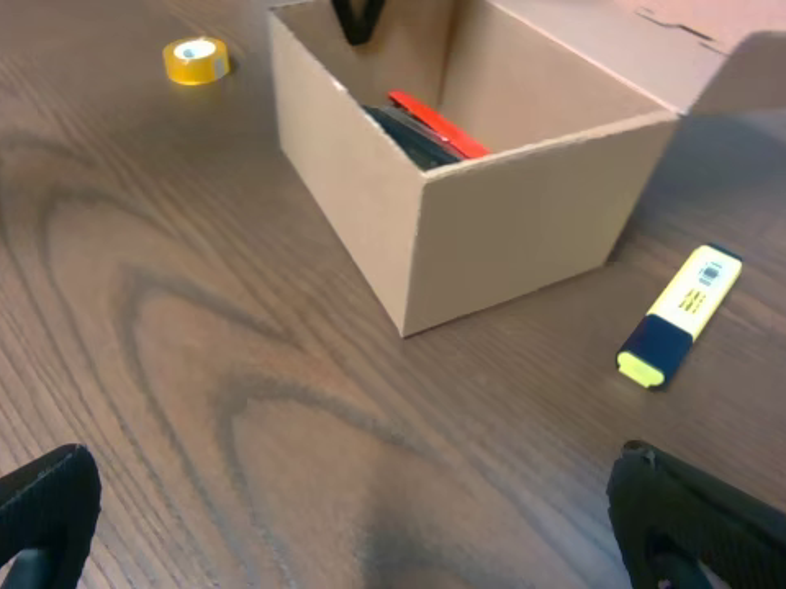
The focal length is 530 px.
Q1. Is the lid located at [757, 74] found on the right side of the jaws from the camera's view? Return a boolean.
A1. true

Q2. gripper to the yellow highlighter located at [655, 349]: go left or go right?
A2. right

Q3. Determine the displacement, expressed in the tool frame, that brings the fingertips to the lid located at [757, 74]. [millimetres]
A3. right: 196 mm, up: 62 mm, forward: 204 mm

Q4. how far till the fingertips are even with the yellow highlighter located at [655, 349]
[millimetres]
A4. 149 mm

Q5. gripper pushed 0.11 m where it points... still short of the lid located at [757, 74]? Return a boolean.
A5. true

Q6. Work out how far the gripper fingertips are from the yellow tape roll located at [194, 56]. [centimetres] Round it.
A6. 45 cm

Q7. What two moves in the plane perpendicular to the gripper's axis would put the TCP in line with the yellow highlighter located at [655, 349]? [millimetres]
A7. right: 148 mm, down: 59 mm

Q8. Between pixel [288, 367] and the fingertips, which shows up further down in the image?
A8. the fingertips

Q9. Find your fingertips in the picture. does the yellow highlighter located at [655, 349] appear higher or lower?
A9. higher

